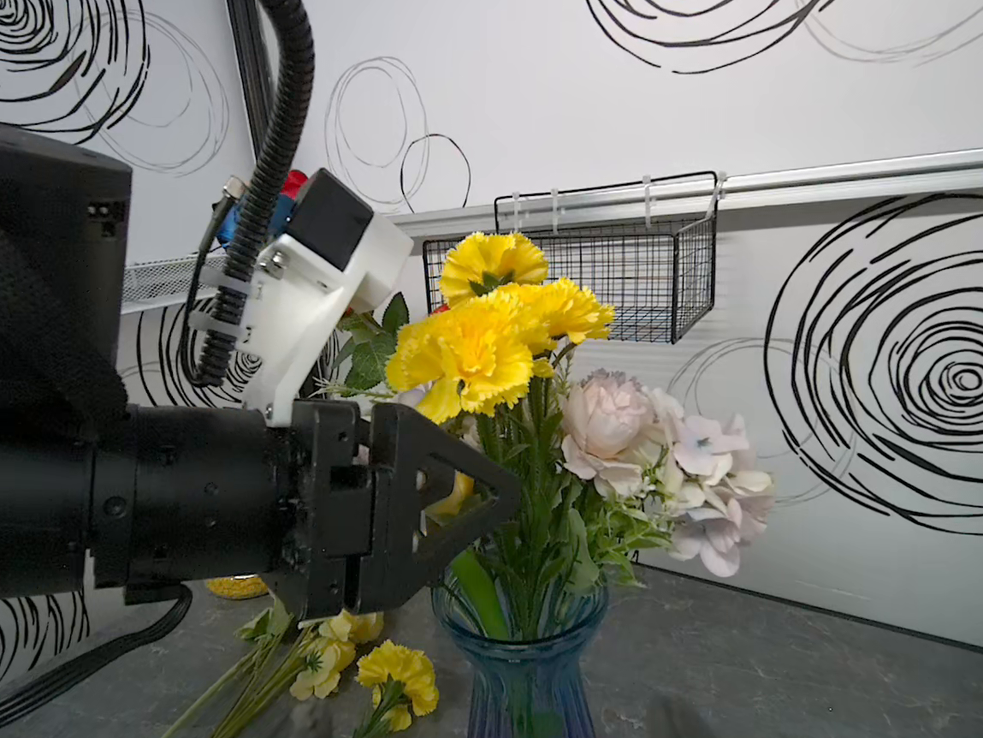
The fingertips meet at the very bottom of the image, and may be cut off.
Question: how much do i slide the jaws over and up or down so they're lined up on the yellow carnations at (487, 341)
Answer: It needs 3 mm left and 0 mm up.

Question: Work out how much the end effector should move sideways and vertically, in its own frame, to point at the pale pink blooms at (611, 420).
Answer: Shift 58 mm right and 49 mm down.

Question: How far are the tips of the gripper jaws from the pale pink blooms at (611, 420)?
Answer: Roughly 202 mm.

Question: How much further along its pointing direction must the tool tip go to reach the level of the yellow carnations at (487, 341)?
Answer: 162 mm.

